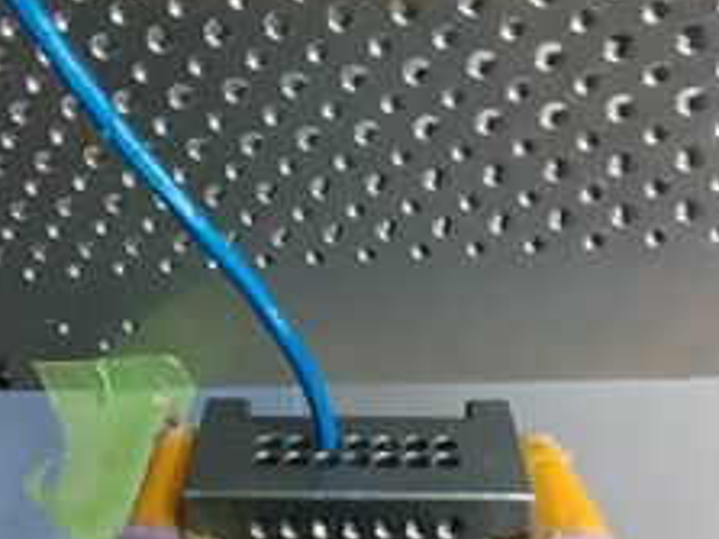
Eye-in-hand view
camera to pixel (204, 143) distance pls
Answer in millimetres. 340 millimetres.
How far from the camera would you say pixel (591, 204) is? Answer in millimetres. 324 millimetres.
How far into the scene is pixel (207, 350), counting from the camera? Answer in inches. 15.8 inches.
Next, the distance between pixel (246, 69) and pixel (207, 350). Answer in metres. 0.133 metres.
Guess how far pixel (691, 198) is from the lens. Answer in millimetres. 316 millimetres.
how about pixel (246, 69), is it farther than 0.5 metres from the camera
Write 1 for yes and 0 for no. 0
